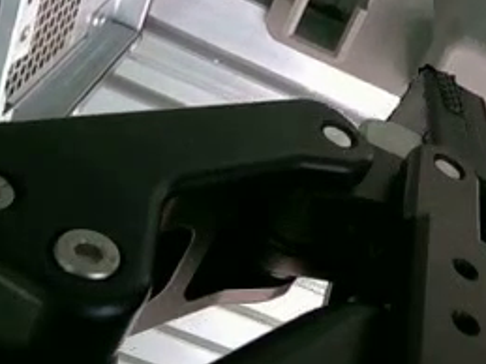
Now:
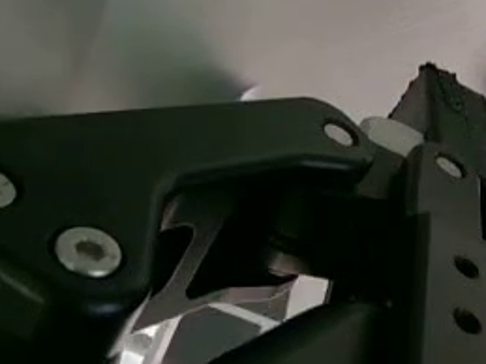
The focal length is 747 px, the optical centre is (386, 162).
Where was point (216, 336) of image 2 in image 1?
hidden
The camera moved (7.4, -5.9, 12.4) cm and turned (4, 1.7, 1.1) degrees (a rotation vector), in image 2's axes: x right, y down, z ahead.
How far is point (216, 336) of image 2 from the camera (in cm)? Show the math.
Same point in image 1: hidden, so can't triangulate
Depth by eye: about 24.2 cm
